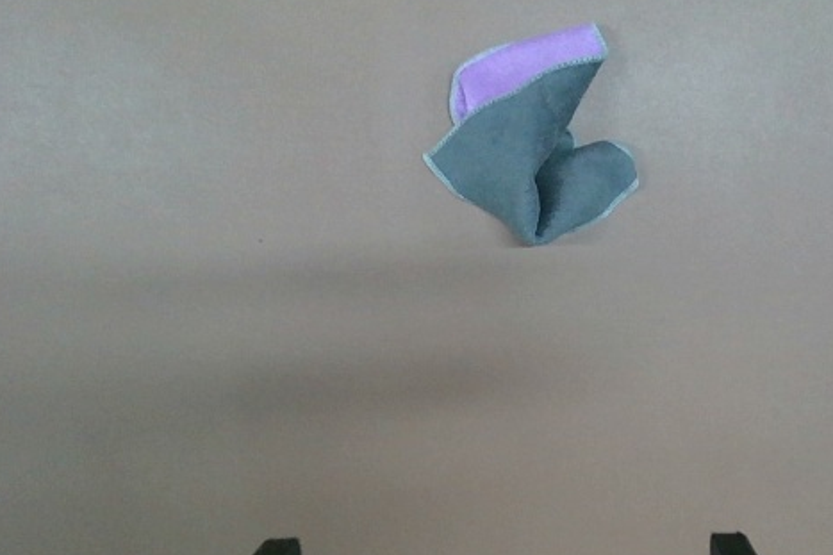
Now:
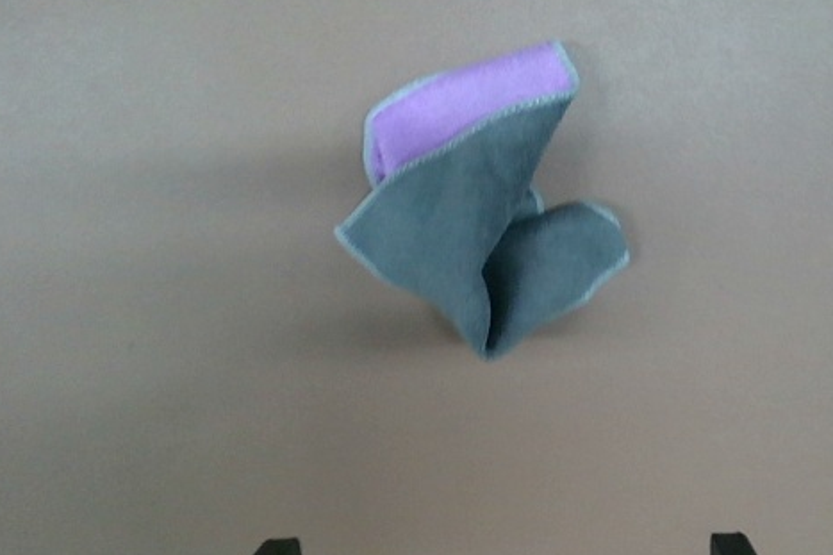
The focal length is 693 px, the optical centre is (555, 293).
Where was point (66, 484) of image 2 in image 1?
[194, 351]
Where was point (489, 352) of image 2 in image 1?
[537, 238]
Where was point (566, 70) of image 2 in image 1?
[599, 42]
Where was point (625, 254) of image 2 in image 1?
[636, 180]
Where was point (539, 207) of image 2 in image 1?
[575, 144]
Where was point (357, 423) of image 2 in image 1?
[427, 308]
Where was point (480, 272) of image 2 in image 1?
[534, 177]
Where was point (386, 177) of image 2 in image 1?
[467, 113]
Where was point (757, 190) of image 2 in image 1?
[732, 137]
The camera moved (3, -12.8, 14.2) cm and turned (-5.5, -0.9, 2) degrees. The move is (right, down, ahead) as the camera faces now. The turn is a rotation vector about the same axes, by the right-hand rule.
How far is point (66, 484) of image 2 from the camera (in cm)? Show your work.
Match in image 1: (194, 351)
Lens distortion: small
Corrected for the turn = (194, 351) rotated by (5.5, 0.9, -2) degrees = (210, 296)
Parallax in y = 296 - 484 = -188 px
Pixels from centre = 296 - 293 = 3 px
Depth = (focal length · move down - pixels from centre · move ahead) / parallax = (693 · (-12.8) - 3 · 14.2) / (-188) = (-8870.4 - 42.6) / (-188) = -8913 / (-188) = 47.4 cm
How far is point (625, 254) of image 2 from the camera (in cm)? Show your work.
Match in image 1: (636, 180)
Lens distortion: small
Corrected for the turn = (636, 180) rotated by (5.5, 0.9, -2) degrees = (644, 107)
Parallax in y = 107 - 254 = -147 px
Pixels from centre = 107 - 293 = -186 px
Depth = (focal length · move down - pixels from centre · move ahead) / parallax = (693 · (-12.8) - (-186) · 14.2) / (-147) = (-8870.4 - (-2641.2)) / (-147) = -6229.2 / (-147) = 42.4 cm
